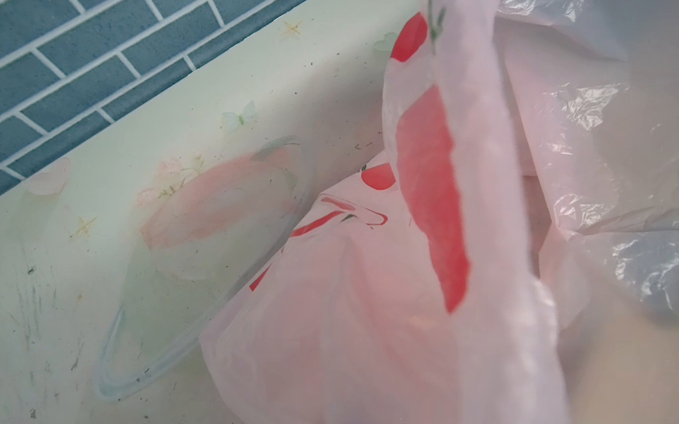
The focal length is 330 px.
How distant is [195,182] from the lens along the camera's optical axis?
367 millimetres

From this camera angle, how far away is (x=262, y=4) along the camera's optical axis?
47.6 cm

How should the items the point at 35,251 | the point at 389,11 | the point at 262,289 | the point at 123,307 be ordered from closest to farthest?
the point at 262,289, the point at 123,307, the point at 35,251, the point at 389,11

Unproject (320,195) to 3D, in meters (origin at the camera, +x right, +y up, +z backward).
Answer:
(-0.017, 0.014, -0.323)

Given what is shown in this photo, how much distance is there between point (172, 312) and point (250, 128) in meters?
0.192

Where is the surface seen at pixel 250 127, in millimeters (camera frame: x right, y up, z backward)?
(-99, 88, -384)

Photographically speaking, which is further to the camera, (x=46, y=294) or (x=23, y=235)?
(x=23, y=235)

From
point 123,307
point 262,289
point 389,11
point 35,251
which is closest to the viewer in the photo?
point 262,289

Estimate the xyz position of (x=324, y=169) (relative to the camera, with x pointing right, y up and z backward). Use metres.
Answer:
(-0.014, 0.039, -0.339)

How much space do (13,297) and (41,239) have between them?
2.26 inches

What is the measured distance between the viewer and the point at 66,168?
0.414 m

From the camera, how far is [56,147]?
17.50 inches

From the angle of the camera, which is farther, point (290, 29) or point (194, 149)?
point (290, 29)

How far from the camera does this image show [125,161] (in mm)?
401

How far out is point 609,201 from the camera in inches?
8.27

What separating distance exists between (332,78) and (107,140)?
27.5 centimetres

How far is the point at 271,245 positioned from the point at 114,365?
0.158 meters

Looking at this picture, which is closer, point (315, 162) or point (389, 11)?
point (315, 162)

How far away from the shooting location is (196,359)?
284mm

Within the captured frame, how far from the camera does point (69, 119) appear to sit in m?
0.433

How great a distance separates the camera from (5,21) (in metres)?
0.349

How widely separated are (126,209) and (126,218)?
11mm

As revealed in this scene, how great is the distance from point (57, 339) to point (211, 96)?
0.275m
